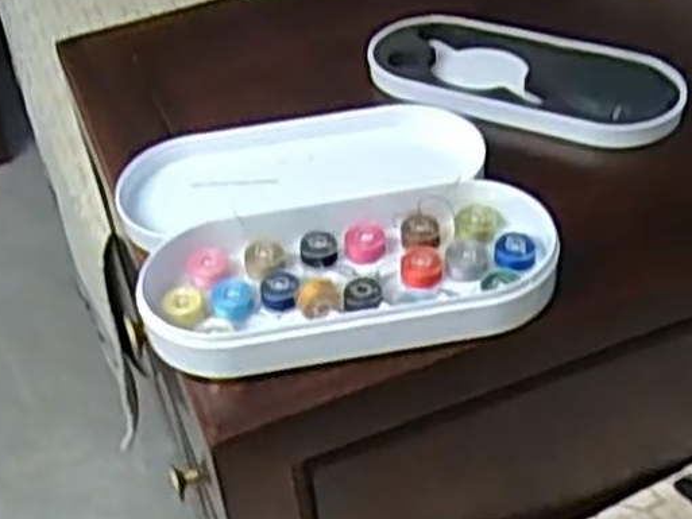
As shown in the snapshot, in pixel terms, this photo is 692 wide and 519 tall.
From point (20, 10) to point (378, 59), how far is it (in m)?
0.615

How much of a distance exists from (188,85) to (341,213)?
18.7cm

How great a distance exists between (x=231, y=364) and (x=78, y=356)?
2.728 ft

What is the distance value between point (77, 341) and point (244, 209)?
2.486ft

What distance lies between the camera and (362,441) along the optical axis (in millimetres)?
474

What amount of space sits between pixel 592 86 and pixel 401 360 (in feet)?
0.729

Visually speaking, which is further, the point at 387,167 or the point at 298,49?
the point at 298,49

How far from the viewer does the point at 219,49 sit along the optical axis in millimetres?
665

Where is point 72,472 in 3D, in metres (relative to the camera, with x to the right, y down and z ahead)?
(-0.299, 0.232, 1.128)

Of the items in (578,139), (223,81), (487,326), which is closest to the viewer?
(487,326)

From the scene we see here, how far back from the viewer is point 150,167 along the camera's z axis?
0.553 metres

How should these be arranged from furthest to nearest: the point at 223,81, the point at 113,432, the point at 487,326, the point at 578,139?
the point at 113,432
the point at 223,81
the point at 578,139
the point at 487,326

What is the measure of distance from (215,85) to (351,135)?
0.384 ft

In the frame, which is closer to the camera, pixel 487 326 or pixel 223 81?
pixel 487 326

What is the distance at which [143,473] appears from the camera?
1117mm

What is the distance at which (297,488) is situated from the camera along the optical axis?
18.72 inches

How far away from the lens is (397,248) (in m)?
0.513

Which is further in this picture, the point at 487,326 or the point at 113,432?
the point at 113,432

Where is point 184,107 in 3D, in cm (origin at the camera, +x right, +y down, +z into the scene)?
(-10.0, -9.4, 63.2)

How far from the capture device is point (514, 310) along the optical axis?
45.9 centimetres

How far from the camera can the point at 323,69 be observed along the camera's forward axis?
2.103 ft

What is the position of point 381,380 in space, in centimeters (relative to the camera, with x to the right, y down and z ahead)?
(1.5, 5.3, 45.6)

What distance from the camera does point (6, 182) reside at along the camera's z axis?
1.527m
